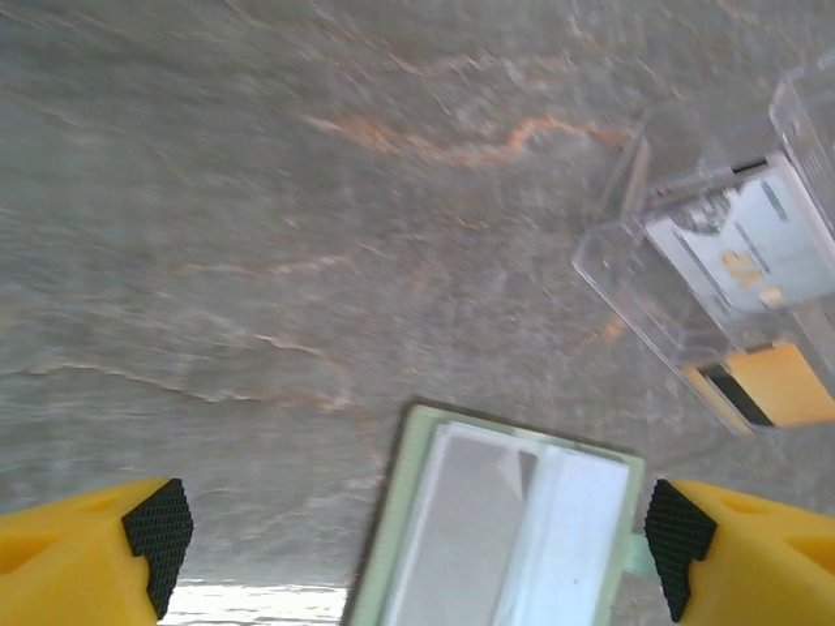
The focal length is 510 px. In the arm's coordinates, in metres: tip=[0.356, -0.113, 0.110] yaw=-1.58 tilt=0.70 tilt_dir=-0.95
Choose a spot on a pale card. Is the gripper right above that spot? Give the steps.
Pale card: pixel (737, 249)
Going straight down, the gripper lands at: (258, 401)
Offset right in the image ≈ 0.212 m
Offset up in the image ≈ 0.053 m
Image right, in the arm's axes = (cos(yaw), sin(yaw)) = (cos(-1.58), sin(-1.58)) = (-0.009, -1.000)
Image up, in the arm's axes = (-sin(yaw), cos(yaw)) = (1.000, -0.009)
Move = offset right × image right + offset up × image up = 0.212 × (-0.009, -1.000) + 0.053 × (1.000, -0.009) = (0.051, -0.212) m
New position = tip + move = (0.356, -0.113) + (0.051, -0.212) = (0.407, -0.325) m
Distance to move = √(0.051² + (-0.212)²) = 0.218 m
Lined up (within 0.02 m)? 0.218 ≥ 0.02, so no
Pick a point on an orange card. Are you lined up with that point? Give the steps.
Orange card: pixel (783, 381)
Going straight down, the gripper lands at: (258, 401)
Offset right in the image ≈ 0.282 m
Offset up in the image ≈ -0.019 m, ignoring height (the point only appears above the landing spot because of the viewpoint)
Image right, in the arm's axes = (cos(yaw), sin(yaw)) = (cos(-1.58), sin(-1.58)) = (-0.009, -1.000)
Image up, in the arm's axes = (-sin(yaw), cos(yaw)) = (1.000, -0.009)
Move = offset right × image right + offset up × image up = 0.282 × (-0.009, -1.000) + (-0.019) × (1.000, -0.009) = (-0.022, -0.282) m
New position = tip + move = (0.356, -0.113) + (-0.022, -0.282) = (0.334, -0.395) m
Distance to move = √((-0.022)² + (-0.282)²) = 0.283 m
Lined up (within 0.02 m)? 0.283 ≥ 0.02, so no
